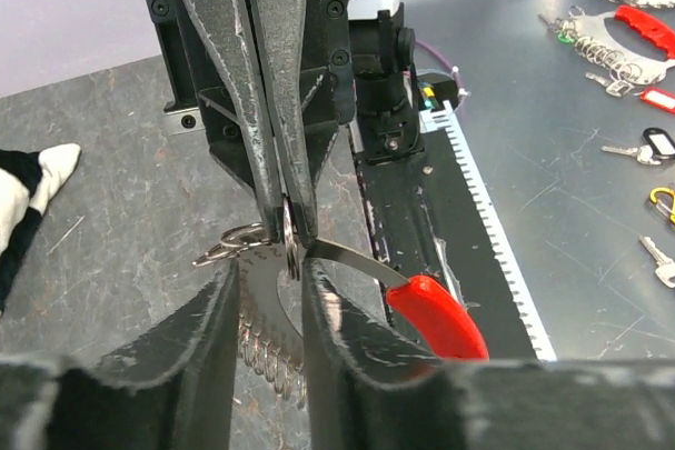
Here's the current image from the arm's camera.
fingertips to the small silver key at column 671, row 270, forward component along the gripper's axis only? [mm] Tell me briefly. -> Approx. 140 mm.
I need to line up with the small silver key at column 671, row 270. How far sideways? [mm] Tell me briefly. -> Just about 351 mm right.
